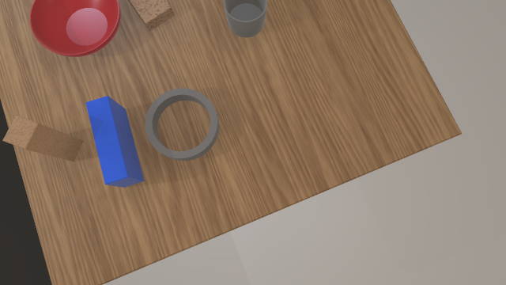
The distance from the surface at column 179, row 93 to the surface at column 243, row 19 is 14.7 centimeters.
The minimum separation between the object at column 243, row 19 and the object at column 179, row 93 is 10.4 centimeters.
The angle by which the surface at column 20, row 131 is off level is 0 deg.
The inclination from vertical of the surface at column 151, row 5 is 90 deg.
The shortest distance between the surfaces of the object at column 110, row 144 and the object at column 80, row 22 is 7.7 centimeters.
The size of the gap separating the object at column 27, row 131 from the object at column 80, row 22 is 9.9 centimeters.
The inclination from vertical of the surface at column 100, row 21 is 90 deg.
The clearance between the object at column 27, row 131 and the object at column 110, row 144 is 3.7 centimeters.
